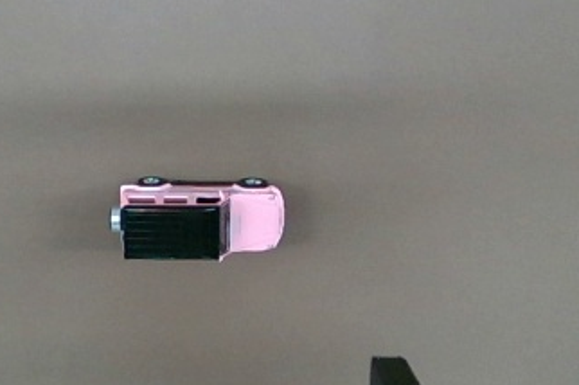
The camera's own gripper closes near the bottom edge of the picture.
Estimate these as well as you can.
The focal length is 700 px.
How far would my fingertips travel in a straight line to get to the jeep at x=202, y=222, in meters?
0.344
